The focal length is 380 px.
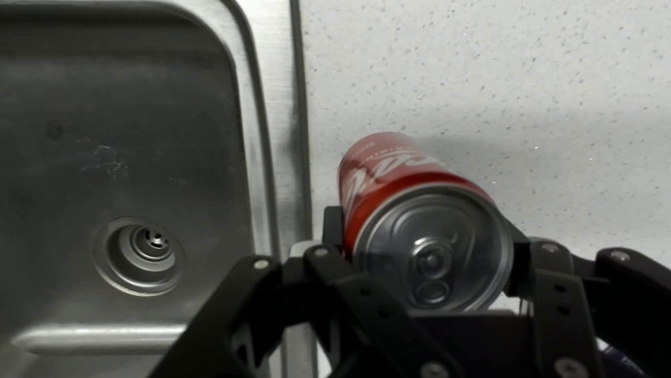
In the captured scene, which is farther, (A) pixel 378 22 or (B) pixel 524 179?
(B) pixel 524 179

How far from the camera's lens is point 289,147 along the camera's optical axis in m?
0.303

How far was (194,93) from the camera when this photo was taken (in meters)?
0.397

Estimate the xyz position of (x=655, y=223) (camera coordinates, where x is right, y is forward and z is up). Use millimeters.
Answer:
(280, 340, -30)

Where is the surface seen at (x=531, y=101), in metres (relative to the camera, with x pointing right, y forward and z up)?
(0.147, 0.294, 0.068)

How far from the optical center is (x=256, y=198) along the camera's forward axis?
322 mm

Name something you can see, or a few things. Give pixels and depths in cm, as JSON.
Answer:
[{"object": "sink", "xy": [281, 131], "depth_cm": 29.8}, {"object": "counter", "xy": [472, 63], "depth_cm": 28.2}, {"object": "red can", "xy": [388, 167], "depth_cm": 15.1}]

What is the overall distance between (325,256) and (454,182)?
51 millimetres

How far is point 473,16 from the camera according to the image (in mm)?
269

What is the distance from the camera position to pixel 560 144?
0.309 metres

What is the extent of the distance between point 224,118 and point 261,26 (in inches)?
6.29

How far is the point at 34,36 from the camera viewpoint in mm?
362

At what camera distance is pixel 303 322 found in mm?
122

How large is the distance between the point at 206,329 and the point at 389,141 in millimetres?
131

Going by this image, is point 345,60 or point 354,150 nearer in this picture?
point 354,150

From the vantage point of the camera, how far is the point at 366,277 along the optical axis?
10.4 cm

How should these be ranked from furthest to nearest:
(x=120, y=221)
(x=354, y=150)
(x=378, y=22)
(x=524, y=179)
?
(x=120, y=221), (x=524, y=179), (x=378, y=22), (x=354, y=150)

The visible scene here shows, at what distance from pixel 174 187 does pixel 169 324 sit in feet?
0.657
